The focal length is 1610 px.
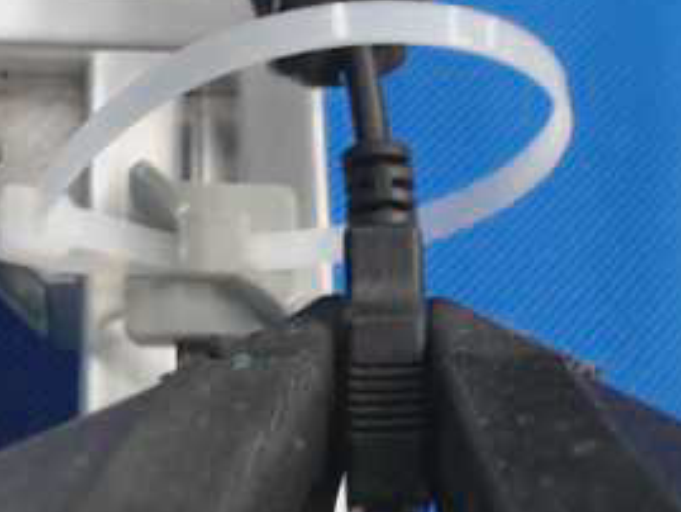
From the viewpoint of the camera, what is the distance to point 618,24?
0.832 feet

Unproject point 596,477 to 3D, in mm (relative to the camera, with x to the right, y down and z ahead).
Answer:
(14, 12, 90)

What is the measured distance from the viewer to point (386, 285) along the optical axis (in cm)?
15.3

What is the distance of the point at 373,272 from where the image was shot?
154mm

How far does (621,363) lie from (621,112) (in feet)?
0.139

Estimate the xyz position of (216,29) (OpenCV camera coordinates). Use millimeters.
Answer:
(-16, -29, 206)

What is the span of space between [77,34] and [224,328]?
0.149ft

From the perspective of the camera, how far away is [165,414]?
0.106 m

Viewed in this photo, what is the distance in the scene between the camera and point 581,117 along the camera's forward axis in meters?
0.244

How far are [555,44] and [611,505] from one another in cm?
17.3

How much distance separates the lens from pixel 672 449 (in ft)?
0.314

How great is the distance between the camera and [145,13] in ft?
0.676

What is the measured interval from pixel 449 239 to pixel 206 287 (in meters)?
0.055

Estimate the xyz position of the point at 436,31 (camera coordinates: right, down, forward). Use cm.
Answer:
(0.9, -2.1, 15.1)

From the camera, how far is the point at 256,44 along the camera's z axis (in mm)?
151

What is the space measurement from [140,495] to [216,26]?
0.126 meters

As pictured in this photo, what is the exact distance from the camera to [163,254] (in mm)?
184
